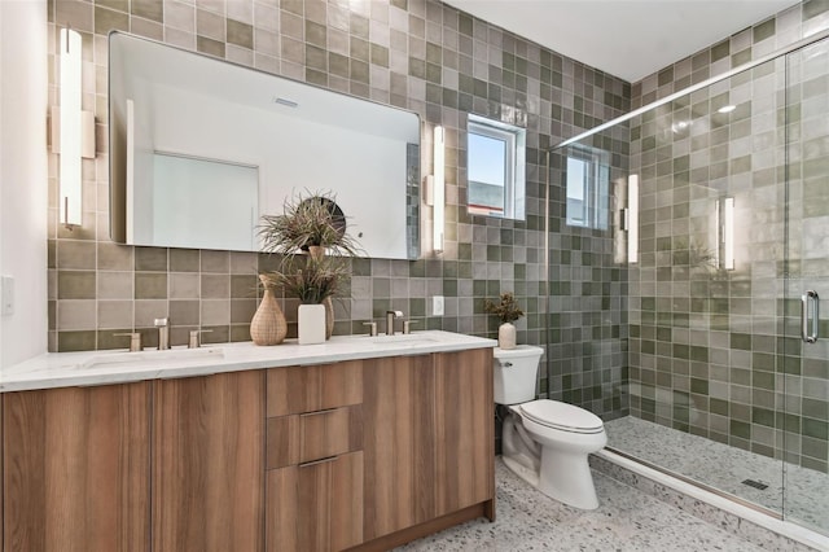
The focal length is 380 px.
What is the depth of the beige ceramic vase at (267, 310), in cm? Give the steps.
Edge pixels: (266, 274), (266, 345)
Actual size: about 30.3 cm
Apparent size = 345 - 274 = 71 px
Distance from the camera = focal length * actual size / apparent size = 380 * 30.3 / 71 = 162.2 cm
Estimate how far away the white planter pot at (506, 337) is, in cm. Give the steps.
Edge pixels: (507, 322), (507, 349)
Actual size: about 16.7 cm
Apparent size = 349 - 322 = 27 px
Distance from the camera = focal length * actual size / apparent size = 380 * 16.7 / 27 = 235.0 cm
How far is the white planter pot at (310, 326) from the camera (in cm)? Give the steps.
Edge pixels: (312, 304), (312, 344)
Actual size: about 17.4 cm
Apparent size = 344 - 304 = 40 px
Distance from the camera = focal length * actual size / apparent size = 380 * 17.4 / 40 = 165.3 cm
